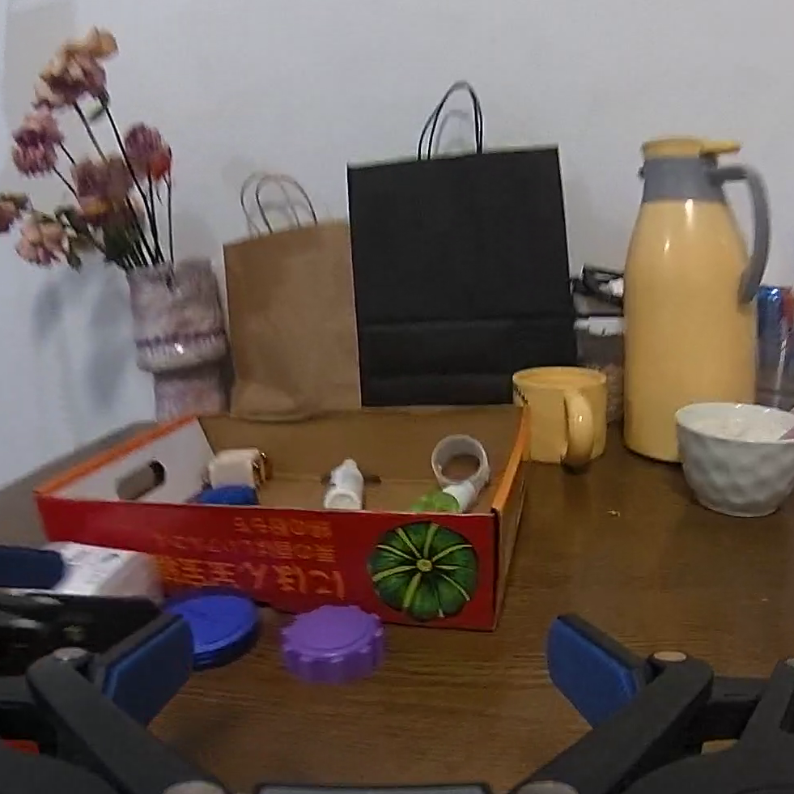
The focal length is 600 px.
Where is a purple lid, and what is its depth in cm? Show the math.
Pixel: (332, 644)
Opposite edges: (280, 644), (384, 644)
Span in the image = 384 - 280 = 104 px
Real span ≈ 5.3 cm
Depth = focal length × real span / span in the image = 600 × 5.3 / 104 = 30.6 cm
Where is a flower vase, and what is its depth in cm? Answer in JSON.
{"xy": [178, 333], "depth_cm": 76.7}
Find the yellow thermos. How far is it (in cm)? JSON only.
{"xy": [688, 300], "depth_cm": 46.9}
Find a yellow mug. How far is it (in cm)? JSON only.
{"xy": [562, 413], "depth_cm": 53.1}
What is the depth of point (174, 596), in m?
0.365
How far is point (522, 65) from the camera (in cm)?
62.5
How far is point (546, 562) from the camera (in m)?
0.383
